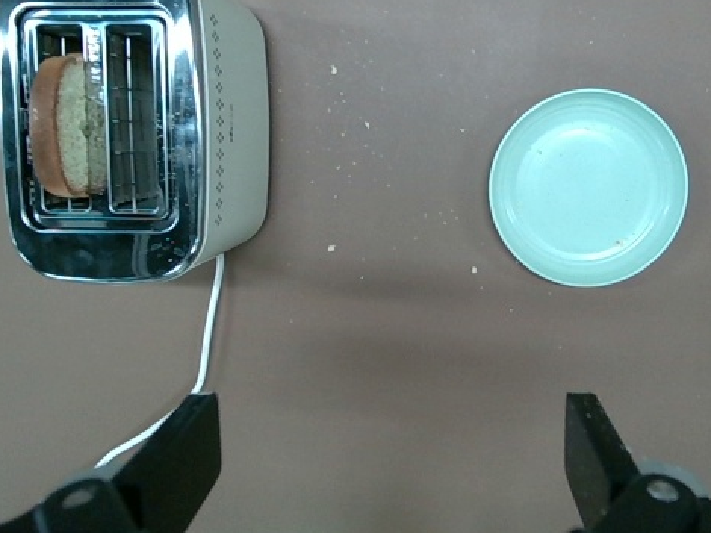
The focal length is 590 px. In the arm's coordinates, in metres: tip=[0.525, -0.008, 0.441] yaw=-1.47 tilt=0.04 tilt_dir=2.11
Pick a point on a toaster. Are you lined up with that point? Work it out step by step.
Toaster: pixel (173, 52)
Spot straight below the gripper: (439, 197)
Error right in the picture ~ -0.186 m
Error up in the picture ~ 0.132 m
Picture right, in the arm's axes = (cos(yaw), sin(yaw)) = (cos(-1.47), sin(-1.47)) = (0.101, -0.995)
Picture up, in the arm's axes = (-sin(yaw), cos(yaw)) = (0.995, 0.101)
Move = error right * picture right + error up * picture up = -0.186 * (0.101, -0.995) + 0.132 * (0.995, 0.101) = (0.113, 0.198) m
New position = tip + move = (0.525, -0.008) + (0.113, 0.198) = (0.638, 0.190) m
Distance to move = sqrt(0.113**2 + 0.198**2) = 0.228 m
Lined up (within 0.02 m)? 0.228 >= 0.02, so no
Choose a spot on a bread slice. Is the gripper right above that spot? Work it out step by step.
Bread slice: pixel (68, 147)
Spot straight below the gripper: (439, 197)
Error right in the picture ~ -0.251 m
Error up in the picture ~ 0.066 m
Picture right, in the arm's axes = (cos(yaw), sin(yaw)) = (cos(-1.47), sin(-1.47)) = (0.101, -0.995)
Picture up, in the arm's axes = (-sin(yaw), cos(yaw)) = (0.995, 0.101)
Move = error right * picture right + error up * picture up = -0.251 * (0.101, -0.995) + 0.066 * (0.995, 0.101) = (0.040, 0.256) m
New position = tip + move = (0.525, -0.008) + (0.040, 0.256) = (0.565, 0.248) m
Distance to move = sqrt(0.040**2 + 0.256**2) = 0.259 m
Lined up (within 0.02 m)? 0.259 >= 0.02, so no
